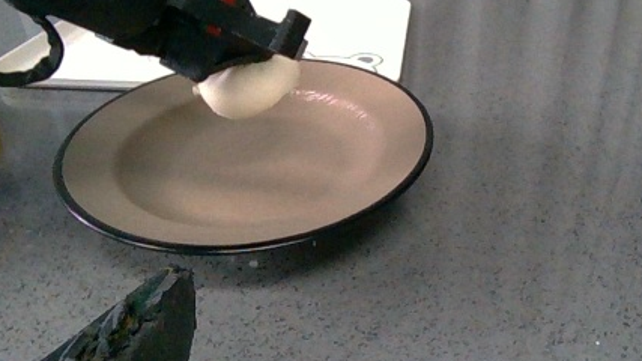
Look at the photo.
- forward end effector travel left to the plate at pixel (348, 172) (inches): 9.7
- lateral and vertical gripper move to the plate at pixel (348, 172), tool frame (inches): 1.1 to the left, 5.2 down
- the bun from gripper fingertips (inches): 8.9
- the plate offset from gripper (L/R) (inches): 1.1 to the left
